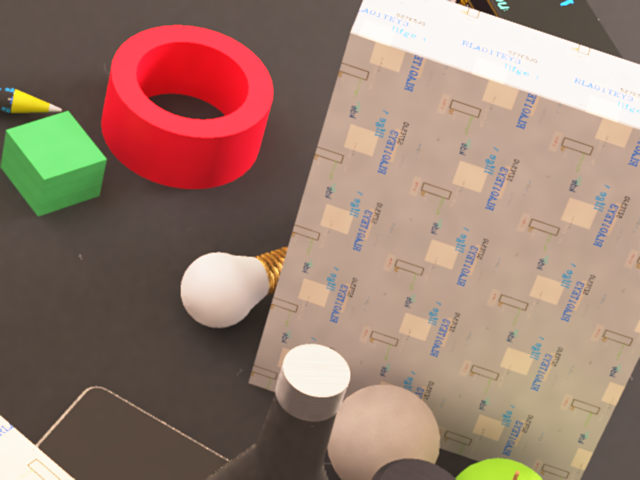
Prompt: Need depth of the block seen at column 53, row 163 from the camera. [m] Digits only.
Response: 1.38

Prompt: What is the distance between the camera and the ball seen at column 381, row 431? [m] Digits only.
Response: 1.25

Prompt: The bulb seen at column 229, row 285 — depth? [m] Digits only.
Response: 1.33

